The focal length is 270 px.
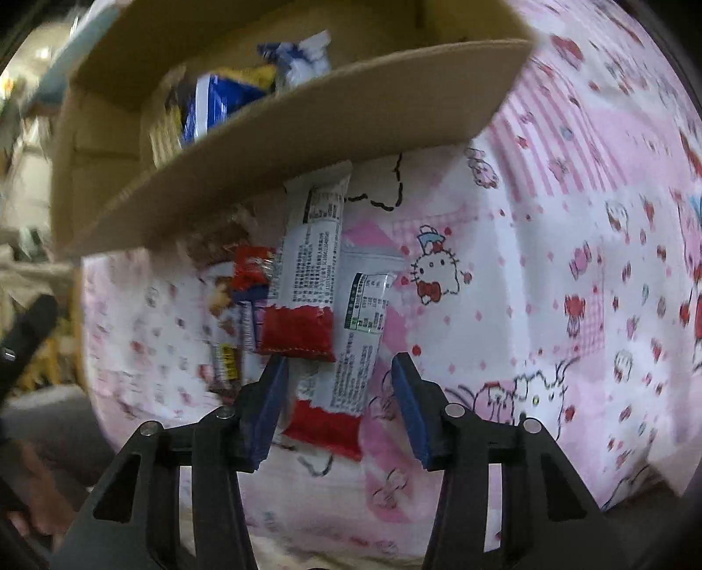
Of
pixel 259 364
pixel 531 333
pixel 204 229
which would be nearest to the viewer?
pixel 531 333

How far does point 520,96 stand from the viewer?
0.102 metres

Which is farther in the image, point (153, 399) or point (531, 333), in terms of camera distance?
point (153, 399)

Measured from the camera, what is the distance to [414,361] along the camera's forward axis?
0.125 m

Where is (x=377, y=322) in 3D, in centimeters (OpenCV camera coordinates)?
(1.7, 1.4, 12.2)

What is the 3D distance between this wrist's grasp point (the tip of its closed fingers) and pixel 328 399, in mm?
18

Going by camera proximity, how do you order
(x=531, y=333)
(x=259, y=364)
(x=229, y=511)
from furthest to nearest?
(x=259, y=364), (x=531, y=333), (x=229, y=511)

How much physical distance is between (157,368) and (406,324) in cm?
20.3

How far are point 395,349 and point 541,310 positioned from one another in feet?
0.251

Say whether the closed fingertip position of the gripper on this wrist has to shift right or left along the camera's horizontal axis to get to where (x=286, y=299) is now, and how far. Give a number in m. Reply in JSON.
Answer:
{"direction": "left", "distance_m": 0.025}

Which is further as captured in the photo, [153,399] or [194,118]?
[153,399]

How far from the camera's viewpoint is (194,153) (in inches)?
2.67

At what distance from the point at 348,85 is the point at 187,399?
216mm

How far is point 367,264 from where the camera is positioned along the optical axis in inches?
5.13

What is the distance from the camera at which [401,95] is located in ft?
0.212

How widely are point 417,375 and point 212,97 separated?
0.606 ft

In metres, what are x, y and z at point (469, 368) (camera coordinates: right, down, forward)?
(0.061, 0.036, 0.115)

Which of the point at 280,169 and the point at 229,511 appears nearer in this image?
the point at 229,511

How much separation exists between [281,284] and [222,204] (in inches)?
2.90

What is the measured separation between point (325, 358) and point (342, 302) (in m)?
0.027

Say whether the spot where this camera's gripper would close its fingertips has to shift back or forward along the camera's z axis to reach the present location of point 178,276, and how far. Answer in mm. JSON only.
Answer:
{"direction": "forward", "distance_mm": 52}

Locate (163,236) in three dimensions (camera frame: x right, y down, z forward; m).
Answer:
(-0.143, -0.045, 0.182)

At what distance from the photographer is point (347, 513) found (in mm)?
122

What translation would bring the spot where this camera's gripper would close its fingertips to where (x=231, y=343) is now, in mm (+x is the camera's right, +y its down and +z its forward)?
(-64, -6, 18)

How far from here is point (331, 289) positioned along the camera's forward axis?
4.64 inches

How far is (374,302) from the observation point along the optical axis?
0.405 feet

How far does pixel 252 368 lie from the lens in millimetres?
135
